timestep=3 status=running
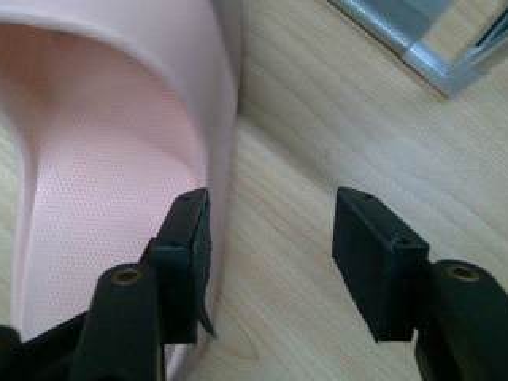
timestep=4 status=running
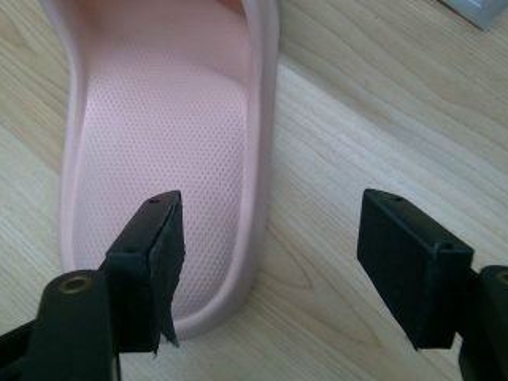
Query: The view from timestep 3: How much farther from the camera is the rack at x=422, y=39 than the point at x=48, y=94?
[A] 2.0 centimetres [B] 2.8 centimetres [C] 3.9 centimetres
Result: [C]
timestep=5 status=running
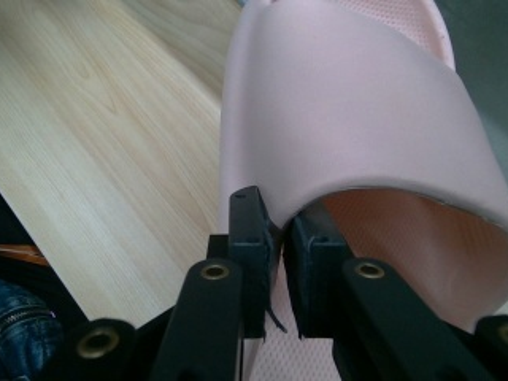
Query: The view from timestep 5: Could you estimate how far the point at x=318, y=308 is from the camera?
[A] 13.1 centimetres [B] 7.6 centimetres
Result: [B]
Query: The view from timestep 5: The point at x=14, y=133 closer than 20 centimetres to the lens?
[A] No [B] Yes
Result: [A]
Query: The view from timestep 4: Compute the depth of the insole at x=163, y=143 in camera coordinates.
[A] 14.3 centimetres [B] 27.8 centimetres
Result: [A]
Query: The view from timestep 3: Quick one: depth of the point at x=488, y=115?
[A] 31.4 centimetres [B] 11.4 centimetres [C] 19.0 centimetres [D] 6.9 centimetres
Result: [C]
